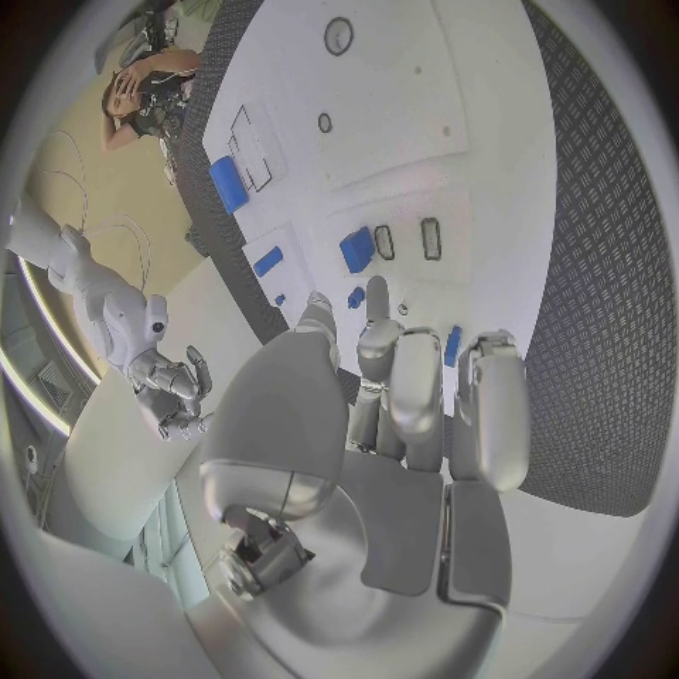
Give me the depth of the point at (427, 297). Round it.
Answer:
About 0.15 meters.
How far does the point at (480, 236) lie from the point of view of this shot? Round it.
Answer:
About 0.09 meters.
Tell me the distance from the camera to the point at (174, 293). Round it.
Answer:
About 0.95 meters.
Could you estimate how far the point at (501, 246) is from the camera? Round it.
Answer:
About 0.09 meters.
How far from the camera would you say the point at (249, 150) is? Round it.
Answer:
About 0.14 meters.
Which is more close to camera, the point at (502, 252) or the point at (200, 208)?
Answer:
The point at (502, 252).
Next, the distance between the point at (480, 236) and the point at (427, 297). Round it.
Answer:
About 0.06 meters.
